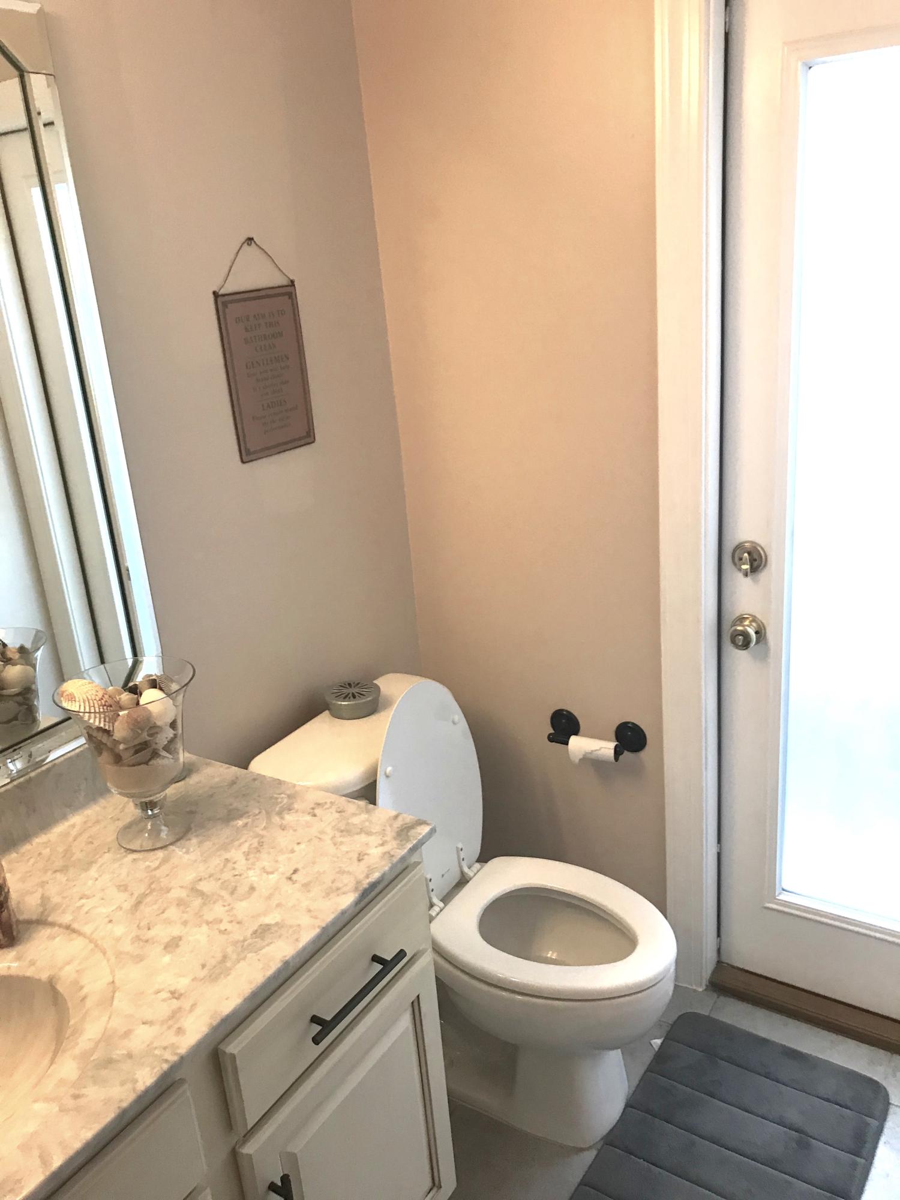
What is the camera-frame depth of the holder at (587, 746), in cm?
206.5
